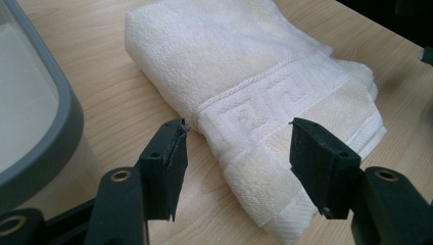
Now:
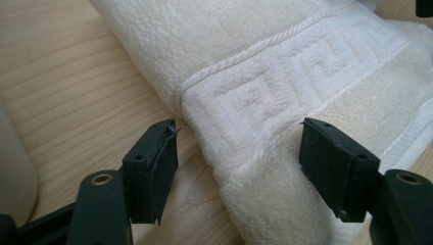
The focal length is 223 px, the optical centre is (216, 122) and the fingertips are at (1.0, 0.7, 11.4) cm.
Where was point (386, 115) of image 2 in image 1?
[334, 126]
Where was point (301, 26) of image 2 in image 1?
[274, 68]
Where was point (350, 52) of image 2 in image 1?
[308, 85]
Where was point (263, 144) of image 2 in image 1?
[251, 144]
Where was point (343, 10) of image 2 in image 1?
[304, 56]
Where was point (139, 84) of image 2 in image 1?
[164, 110]
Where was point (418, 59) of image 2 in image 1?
[356, 89]
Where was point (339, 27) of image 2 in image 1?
[301, 68]
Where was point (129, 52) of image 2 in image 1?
[159, 89]
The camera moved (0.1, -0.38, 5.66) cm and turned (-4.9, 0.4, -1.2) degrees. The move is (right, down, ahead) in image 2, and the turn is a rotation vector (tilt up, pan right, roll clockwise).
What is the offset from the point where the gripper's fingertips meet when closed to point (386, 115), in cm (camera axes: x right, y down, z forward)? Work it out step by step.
Match in image 1: (334, 126)
Lens distortion: small
Corrected for the turn = (334, 126) rotated by (4.9, -0.4, 1.2) degrees = (332, 109)
Disparity in x = 332 - 386 = -54 px
Pixels from centre = 332 - 216 = 116 px
Depth = (focal length * move right - pixels from centre * move ahead) / disparity = (223 * 0.1 - 116 * 5.66) / (-54) = (22.3 - 656.56) / (-54) = -634.26 / (-54) = 11.7 cm
Right of the camera = (x - centre x) * depth / focal length = (386 - 216) * 11.7 / 223 = 8.9 cm
Down from the camera = (y - centre y) * depth / focal length = (115 - 122) * 11.7 / 223 = -0.4 cm
From the fingertips = (right, down, depth) - fingertips = (8.9, -0.4, 11.7) - (1.0, 0.7, 11.4) = (7.9, -1.1, 0.3) cm
Is that point where the fingertips would close? no
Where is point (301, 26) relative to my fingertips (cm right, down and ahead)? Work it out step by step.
Match in image 1: (274, 68)
Lens distortion: small
Corrected for the turn = (274, 68) rotated by (4.9, -0.4, 1.2) degrees = (275, 49)
Disparity in x = 275 - 301 = -26 px
Pixels from centre = 275 - 216 = 59 px
Depth = (focal length * move right - pixels from centre * move ahead) / disparity = (223 * 0.1 - 59 * 5.66) / (-26) = (22.3 - 333.94) / (-26) = -311.64 / (-26) = 12.0 cm
Right of the camera = (x - centre x) * depth / focal length = (301 - 216) * 12.0 / 223 = 4.6 cm
Down from the camera = (y - centre y) * depth / focal length = (26 - 122) * 12.0 / 223 = -5.2 cm
From the fingertips = (right, down, depth) - fingertips = (4.6, -5.2, 12.0) - (1.0, 0.7, 11.4) = (3.6, -5.9, 0.6) cm
Is that point where the fingertips would close? no
